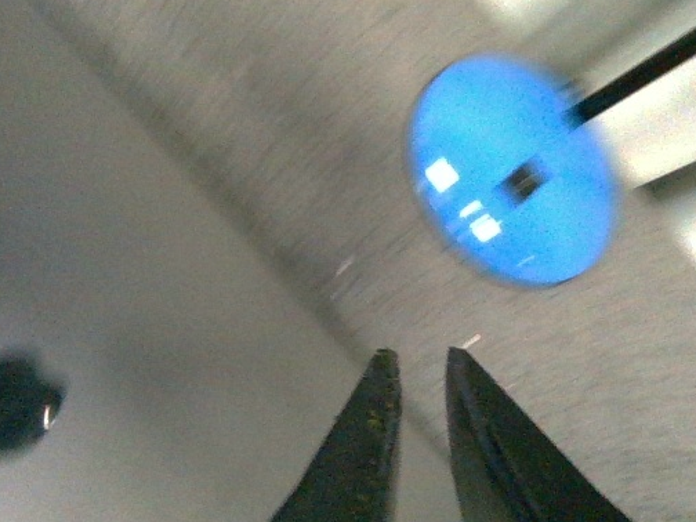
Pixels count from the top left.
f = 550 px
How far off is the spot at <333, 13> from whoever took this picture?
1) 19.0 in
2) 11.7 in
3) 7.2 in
2
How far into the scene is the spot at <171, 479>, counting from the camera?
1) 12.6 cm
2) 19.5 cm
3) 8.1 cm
2
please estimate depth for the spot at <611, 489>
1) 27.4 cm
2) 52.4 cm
1
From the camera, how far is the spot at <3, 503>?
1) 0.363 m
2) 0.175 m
2
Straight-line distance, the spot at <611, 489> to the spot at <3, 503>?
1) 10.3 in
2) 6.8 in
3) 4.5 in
1
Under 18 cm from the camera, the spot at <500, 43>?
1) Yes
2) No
2
